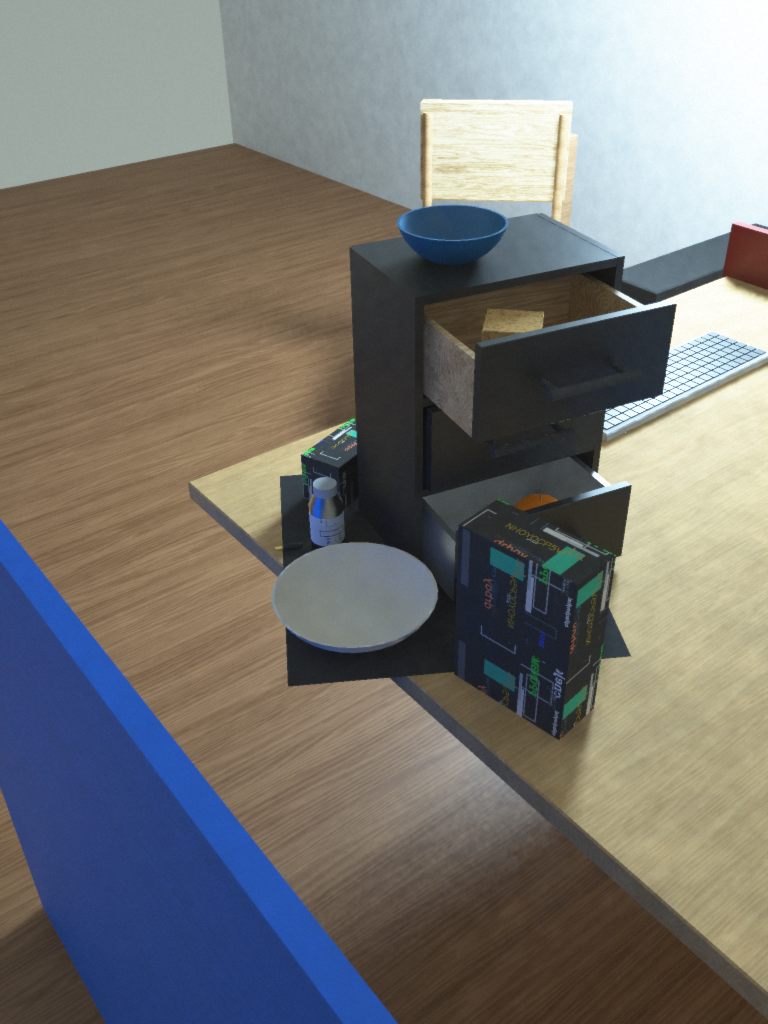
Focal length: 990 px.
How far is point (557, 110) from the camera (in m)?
2.730
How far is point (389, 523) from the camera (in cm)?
126.4
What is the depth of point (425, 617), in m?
1.109
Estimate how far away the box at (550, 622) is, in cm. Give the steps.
True span ≈ 15.4 cm
Edge pixels: (456, 609), (604, 630)
Span in pixels = √((604 − 456)² + (630 − 609)²) = 149 px
Depth = focal length × true span / span in pixels = 990 × 15.4 / 149 = 102.3 cm
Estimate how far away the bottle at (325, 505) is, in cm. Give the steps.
True span ≈ 8.9 cm
Edge pixels: (324, 477), (328, 545)
Span in pixels = √((328 − 324)² + (545 − 477)²) = 68 px
Depth = focal length × true span / span in pixels = 990 × 8.9 / 68 = 129.6 cm
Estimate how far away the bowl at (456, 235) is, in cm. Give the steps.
True span ≈ 11.0 cm
Edge pixels: (401, 235), (503, 235)
Span in pixels = 503 − 401 = 102 px
Depth = focal length × true span / span in pixels = 990 × 11.0 / 102 = 106.8 cm
